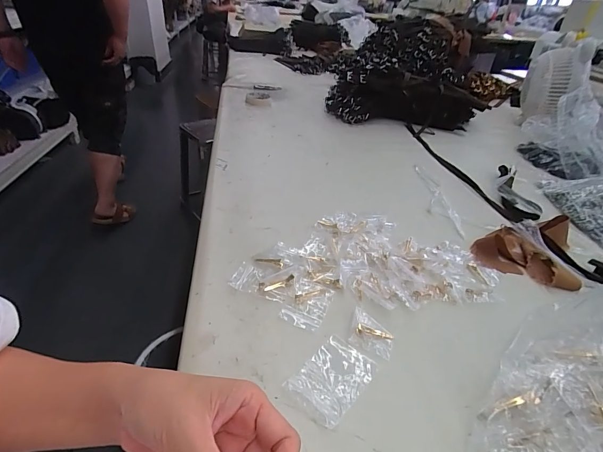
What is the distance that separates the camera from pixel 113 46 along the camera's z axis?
1.476 metres

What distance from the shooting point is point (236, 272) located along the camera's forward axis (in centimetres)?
44.8

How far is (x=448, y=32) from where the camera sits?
4.206ft

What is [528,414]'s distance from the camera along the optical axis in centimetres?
32.3

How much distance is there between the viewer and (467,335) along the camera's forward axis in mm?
411

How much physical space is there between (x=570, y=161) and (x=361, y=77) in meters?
0.581

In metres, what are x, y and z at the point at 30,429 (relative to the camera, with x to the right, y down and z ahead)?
(-0.210, 0.157, 0.263)

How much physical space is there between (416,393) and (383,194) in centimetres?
43.4

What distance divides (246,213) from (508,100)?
1392 millimetres

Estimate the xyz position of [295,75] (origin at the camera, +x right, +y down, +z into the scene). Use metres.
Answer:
(-0.030, -0.687, 1.557)

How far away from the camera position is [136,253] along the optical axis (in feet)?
5.968

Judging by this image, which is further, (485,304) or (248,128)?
(248,128)

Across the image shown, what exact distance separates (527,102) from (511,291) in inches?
36.33

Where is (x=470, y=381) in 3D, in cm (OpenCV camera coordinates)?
(17.8, 16.4, 36.0)

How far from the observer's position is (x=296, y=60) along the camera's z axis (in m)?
1.705

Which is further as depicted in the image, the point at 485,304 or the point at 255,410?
the point at 485,304

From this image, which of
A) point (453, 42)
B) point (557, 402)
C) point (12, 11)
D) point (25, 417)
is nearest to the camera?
point (25, 417)

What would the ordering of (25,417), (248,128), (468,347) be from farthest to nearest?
(248,128) → (468,347) → (25,417)

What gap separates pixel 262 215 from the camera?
0.578 m

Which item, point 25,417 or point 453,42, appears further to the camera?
point 453,42

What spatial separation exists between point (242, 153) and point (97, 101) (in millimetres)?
1224

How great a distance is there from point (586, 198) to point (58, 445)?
2.950 feet

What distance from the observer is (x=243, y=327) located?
1.269 ft
